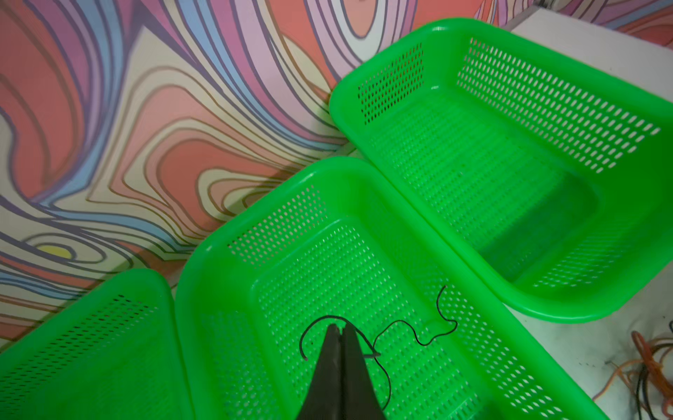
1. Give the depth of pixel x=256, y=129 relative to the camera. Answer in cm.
33.5
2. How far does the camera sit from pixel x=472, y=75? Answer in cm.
38.3
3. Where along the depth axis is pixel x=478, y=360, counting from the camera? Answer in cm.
24.2
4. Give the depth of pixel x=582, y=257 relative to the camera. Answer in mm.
246
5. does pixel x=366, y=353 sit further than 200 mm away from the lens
yep
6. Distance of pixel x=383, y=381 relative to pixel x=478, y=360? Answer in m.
0.103
